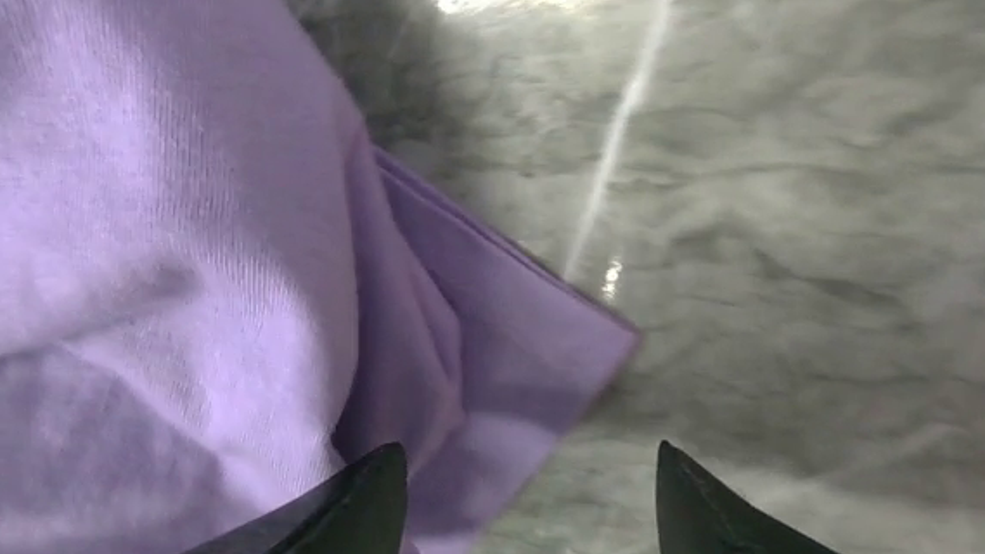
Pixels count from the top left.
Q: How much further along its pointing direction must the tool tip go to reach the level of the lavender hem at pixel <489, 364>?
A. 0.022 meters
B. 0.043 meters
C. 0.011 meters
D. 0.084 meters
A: A
